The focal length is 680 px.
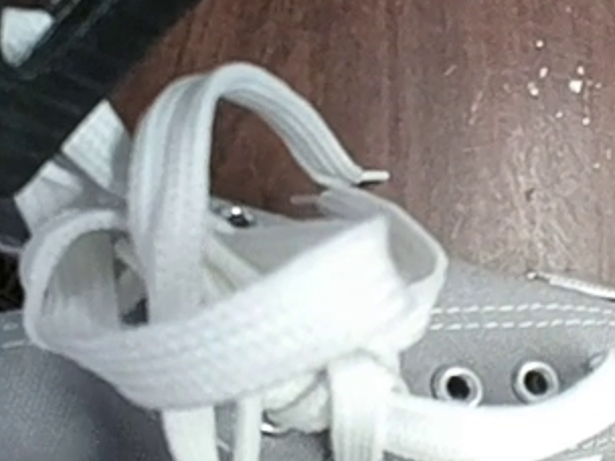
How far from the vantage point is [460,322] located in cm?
12.5

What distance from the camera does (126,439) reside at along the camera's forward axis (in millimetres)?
98

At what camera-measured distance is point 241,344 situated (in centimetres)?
6.8

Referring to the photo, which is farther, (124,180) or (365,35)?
(365,35)

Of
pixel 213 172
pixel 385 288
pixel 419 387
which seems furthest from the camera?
pixel 213 172

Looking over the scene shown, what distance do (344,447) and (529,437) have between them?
0.095 ft

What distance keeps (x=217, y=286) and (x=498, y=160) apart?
4.85 inches

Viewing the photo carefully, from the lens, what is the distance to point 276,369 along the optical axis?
70mm

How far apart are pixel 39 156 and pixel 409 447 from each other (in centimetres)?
6.4

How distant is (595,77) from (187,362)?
0.564ft

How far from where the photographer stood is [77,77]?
0.073m

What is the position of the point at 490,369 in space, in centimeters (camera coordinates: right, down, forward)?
(3.4, 2.6, 12.4)

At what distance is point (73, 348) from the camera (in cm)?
7.3

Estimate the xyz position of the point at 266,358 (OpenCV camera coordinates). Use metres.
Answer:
(-0.004, 0.013, 0.069)

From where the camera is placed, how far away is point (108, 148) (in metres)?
0.083

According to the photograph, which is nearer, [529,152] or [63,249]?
[63,249]

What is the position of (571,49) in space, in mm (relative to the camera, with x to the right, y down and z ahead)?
(83, -54, 196)

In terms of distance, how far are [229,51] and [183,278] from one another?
11.2 cm

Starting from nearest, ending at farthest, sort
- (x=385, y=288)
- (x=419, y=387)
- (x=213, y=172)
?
(x=385, y=288) < (x=419, y=387) < (x=213, y=172)

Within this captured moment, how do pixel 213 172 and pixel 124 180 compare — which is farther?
pixel 213 172

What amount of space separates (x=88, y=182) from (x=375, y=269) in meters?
0.038

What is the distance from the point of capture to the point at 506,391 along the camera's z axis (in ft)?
0.403

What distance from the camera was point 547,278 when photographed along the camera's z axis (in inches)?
6.91
